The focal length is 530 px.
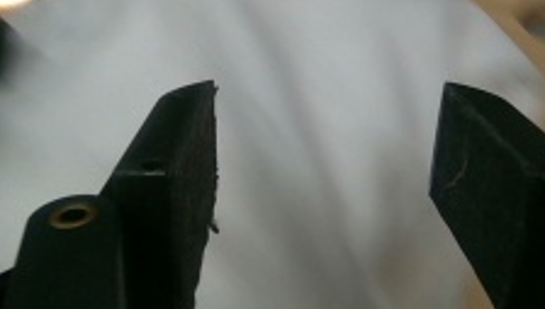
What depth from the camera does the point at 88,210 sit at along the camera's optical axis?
6.9cm

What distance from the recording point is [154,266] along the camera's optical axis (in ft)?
0.245

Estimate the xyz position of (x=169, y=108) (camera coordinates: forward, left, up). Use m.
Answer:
(0.092, 0.018, 0.008)

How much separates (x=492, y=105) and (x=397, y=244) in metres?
0.148

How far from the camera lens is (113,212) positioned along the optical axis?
6.9 cm

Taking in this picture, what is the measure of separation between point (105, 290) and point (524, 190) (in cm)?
5.4

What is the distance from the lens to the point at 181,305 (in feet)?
0.255

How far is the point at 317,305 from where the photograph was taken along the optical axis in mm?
213

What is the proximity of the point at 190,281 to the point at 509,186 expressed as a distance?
49 millimetres

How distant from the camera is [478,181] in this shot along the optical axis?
85 millimetres

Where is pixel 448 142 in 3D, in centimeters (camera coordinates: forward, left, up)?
(9.7, -3.2, 0.2)

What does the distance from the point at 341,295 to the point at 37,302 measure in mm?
175

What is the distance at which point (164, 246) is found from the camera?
7.4 centimetres

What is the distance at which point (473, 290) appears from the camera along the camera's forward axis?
0.233 meters

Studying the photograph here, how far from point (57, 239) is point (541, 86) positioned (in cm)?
31.2

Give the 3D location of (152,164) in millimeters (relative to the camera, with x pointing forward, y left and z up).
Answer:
(74, 17, -1)

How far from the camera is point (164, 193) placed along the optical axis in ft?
0.235
